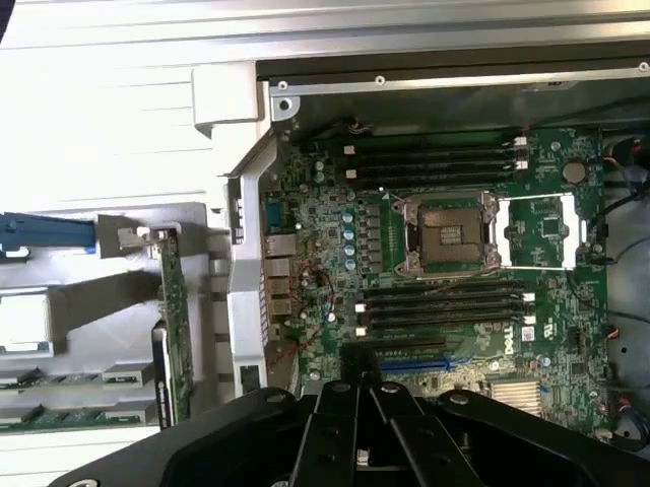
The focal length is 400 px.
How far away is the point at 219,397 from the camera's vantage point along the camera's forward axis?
0.382m

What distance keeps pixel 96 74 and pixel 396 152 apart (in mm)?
289

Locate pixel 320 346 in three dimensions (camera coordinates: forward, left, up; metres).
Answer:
(0.364, 0.004, -0.090)

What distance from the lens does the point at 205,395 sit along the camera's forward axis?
1.246 ft

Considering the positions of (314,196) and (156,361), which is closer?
(156,361)

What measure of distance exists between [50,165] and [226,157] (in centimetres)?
26.6

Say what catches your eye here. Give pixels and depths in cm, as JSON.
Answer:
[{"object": "motherboard", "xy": [448, 304], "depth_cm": 36.1}, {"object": "disk", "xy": [46, 233], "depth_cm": 28.1}]

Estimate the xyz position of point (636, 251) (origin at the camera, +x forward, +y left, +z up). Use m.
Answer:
(0.368, -0.290, -0.003)

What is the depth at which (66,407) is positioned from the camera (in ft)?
1.224

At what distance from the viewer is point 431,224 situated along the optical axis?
358mm

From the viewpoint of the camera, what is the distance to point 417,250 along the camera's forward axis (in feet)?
1.176

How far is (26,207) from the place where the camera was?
376 millimetres

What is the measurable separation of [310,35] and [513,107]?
0.639 ft

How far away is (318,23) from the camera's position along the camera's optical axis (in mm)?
368

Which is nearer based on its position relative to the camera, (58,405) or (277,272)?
(277,272)

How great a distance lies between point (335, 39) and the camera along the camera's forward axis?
0.368m

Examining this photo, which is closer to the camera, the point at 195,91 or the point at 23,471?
the point at 195,91

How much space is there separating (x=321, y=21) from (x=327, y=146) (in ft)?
0.397
